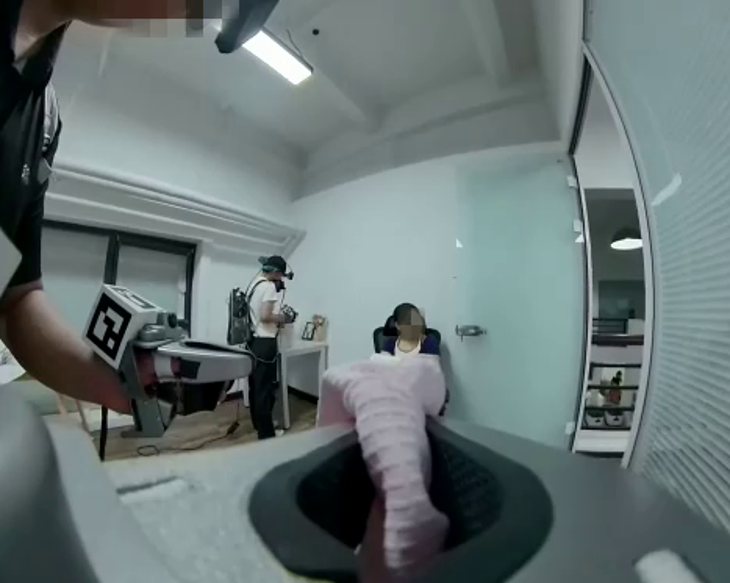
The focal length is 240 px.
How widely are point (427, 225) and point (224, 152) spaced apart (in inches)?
102.11

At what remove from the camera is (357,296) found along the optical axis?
2.398 m

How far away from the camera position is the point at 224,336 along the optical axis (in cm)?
273.1

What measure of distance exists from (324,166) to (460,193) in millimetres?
2005

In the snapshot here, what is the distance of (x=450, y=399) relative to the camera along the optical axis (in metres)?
1.724

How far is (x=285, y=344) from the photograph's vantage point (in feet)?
7.796

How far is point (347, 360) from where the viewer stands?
2.414 metres

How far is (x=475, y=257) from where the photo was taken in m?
1.697

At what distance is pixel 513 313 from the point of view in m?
1.491

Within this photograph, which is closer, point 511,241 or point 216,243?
point 511,241

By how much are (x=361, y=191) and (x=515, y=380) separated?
234.1 cm

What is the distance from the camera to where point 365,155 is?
259.4 centimetres

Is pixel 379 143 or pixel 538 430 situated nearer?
pixel 538 430

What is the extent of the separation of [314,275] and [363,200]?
3.377 feet

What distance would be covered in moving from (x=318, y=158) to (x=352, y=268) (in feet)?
6.092

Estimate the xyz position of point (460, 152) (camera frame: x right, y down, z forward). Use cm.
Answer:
(84.3, -131.0, 189.2)

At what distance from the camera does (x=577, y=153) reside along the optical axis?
1294 mm

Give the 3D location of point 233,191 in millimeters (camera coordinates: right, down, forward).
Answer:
(-1633, -1210, 2674)

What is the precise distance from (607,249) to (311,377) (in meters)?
3.231

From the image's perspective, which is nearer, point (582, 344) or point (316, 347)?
point (582, 344)

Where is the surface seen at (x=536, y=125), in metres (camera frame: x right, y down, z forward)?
(1.442, -1.496, 1.481)
